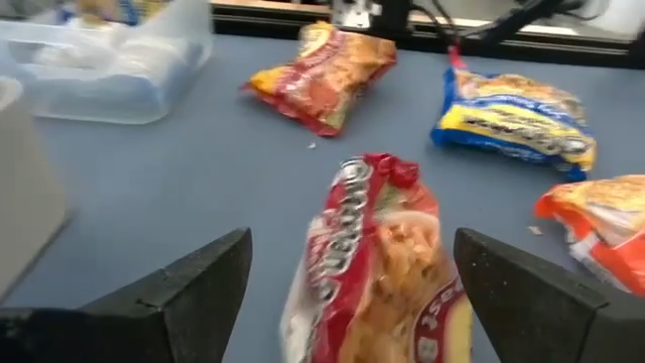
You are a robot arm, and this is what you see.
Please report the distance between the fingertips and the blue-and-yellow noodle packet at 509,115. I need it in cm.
Something like 23 cm.

